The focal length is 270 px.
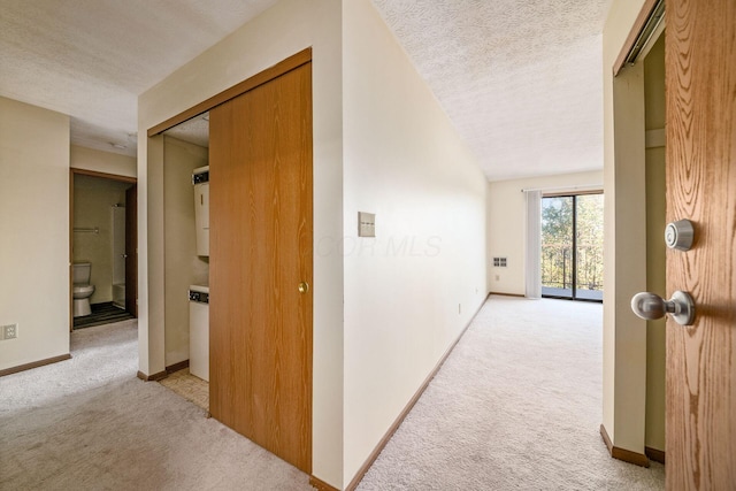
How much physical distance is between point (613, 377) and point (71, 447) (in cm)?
302

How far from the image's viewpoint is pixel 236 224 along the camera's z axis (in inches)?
66.0

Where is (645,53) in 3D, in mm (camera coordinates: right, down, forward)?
(1308, -905, 1277)

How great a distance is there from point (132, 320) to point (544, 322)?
19.7 feet

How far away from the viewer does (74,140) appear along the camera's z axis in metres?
3.26

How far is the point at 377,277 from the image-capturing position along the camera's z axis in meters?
1.49

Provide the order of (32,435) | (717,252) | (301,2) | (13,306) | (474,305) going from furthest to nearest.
(474,305)
(13,306)
(32,435)
(301,2)
(717,252)

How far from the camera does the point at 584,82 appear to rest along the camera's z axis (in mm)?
2184

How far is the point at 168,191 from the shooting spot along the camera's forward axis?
2473mm

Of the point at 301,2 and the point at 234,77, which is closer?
the point at 301,2

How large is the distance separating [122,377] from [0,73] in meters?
2.53

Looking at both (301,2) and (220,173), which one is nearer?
(301,2)

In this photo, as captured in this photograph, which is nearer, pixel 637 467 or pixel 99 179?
pixel 637 467

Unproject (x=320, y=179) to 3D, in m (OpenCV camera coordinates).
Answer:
(-0.22, -0.31, 1.26)

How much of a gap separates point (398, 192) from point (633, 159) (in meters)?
1.21

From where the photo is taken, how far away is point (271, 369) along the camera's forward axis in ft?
4.91

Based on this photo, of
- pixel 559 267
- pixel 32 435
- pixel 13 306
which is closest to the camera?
pixel 32 435

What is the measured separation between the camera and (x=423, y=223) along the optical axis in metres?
2.13

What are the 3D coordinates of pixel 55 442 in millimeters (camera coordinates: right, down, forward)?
(-1824, 1149, 1584)

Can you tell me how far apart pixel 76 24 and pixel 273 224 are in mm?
1666

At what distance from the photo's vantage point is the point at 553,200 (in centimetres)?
545

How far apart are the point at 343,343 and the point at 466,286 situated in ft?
9.21

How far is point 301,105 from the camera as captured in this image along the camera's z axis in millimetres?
1354
